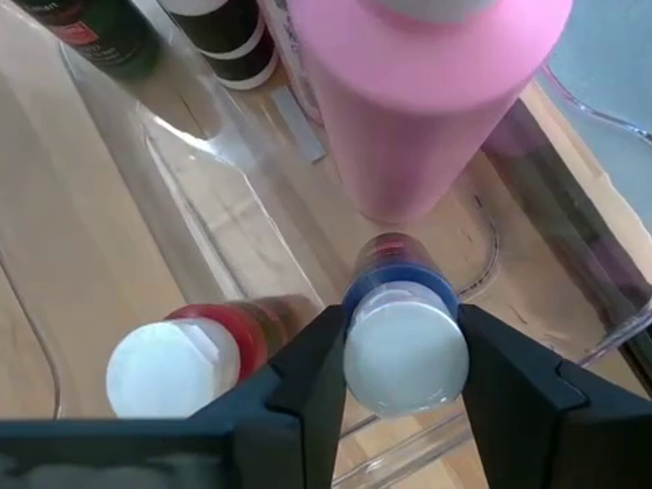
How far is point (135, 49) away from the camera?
8.17 inches

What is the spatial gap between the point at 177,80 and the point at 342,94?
17.5 cm

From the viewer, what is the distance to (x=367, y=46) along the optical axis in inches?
2.77

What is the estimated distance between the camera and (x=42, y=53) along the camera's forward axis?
0.23 metres

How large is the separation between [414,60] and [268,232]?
15.2cm

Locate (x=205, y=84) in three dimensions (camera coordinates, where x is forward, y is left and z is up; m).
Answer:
(0.224, 0.059, 0.079)

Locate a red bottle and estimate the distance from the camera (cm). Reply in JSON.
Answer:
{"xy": [171, 367], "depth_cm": 10.7}

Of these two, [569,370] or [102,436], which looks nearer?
[102,436]

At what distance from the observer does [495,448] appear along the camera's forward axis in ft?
0.25

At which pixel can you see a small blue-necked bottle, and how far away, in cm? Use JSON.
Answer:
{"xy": [404, 345], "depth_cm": 8.7}

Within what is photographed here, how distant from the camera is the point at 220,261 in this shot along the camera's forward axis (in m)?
0.21

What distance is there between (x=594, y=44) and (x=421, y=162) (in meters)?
1.23

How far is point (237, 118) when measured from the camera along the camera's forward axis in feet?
0.72

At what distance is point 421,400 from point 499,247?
0.13m

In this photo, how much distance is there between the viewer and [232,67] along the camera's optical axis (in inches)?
7.61

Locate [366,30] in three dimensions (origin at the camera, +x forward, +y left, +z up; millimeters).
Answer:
(70, -6, 34)

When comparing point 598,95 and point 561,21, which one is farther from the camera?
point 598,95

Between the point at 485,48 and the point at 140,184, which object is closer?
the point at 485,48

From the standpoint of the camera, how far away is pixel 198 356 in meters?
0.11
